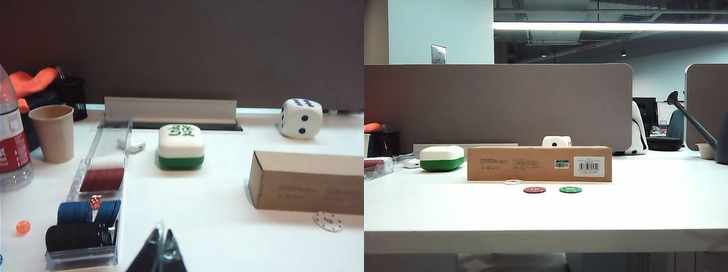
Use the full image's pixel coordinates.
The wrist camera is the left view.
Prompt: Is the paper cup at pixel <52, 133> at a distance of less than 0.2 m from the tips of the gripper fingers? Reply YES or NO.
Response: NO

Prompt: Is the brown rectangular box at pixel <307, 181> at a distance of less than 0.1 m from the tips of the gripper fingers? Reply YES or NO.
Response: NO

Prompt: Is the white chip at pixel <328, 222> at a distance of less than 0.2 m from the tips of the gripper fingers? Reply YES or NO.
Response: NO

